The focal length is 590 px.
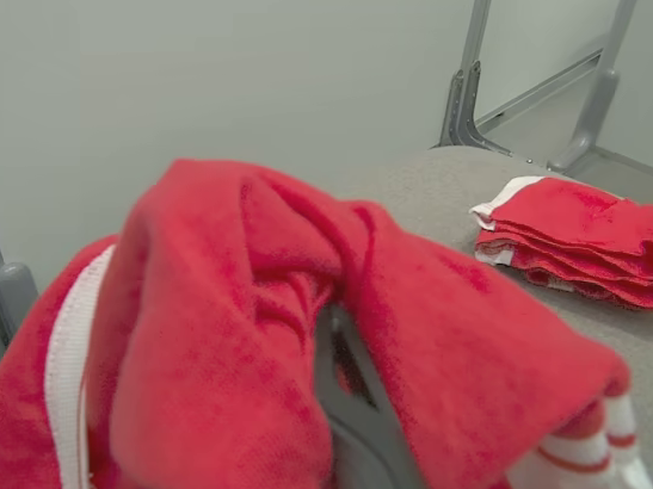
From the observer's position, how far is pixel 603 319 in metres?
0.466

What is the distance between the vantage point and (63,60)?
47.2 cm

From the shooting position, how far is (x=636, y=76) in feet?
2.973

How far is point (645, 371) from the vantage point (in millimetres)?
428

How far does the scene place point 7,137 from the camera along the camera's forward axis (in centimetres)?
46.3

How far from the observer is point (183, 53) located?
0.558m
